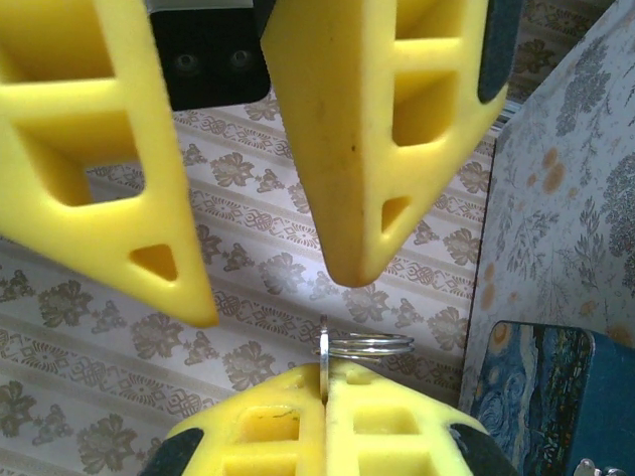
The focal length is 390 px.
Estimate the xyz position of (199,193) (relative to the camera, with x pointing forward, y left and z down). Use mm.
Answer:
(634, 190, -72)

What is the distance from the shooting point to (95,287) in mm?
560

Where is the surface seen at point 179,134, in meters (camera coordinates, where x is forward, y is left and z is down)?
(0.670, 0.236, -0.178)

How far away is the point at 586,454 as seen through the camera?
0.229m

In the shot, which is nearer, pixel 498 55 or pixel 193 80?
pixel 498 55

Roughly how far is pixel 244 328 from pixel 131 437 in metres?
0.195

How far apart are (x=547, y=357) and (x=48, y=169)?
31.5 centimetres

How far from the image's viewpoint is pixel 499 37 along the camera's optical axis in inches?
2.28

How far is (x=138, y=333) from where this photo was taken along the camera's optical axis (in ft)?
1.792

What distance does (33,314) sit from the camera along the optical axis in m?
0.539

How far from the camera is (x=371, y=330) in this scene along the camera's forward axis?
58.2 centimetres

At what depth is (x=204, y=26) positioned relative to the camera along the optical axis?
0.396 feet

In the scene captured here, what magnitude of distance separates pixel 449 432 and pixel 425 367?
549 millimetres

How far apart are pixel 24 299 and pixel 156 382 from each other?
22.3 centimetres

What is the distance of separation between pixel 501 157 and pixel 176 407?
0.640 m

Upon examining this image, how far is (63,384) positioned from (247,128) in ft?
1.556

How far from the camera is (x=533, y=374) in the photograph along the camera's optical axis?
11.20 inches

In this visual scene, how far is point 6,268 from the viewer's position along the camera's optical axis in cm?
55.7

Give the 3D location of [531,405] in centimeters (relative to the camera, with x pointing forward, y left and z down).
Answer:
(27.6, -15.3, 11.9)

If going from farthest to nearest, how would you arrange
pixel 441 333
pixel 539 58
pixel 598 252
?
pixel 539 58, pixel 441 333, pixel 598 252

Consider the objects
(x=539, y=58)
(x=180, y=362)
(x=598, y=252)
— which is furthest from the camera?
(x=539, y=58)

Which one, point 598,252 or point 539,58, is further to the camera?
point 539,58

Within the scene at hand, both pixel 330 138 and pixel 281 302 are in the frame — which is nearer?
pixel 330 138
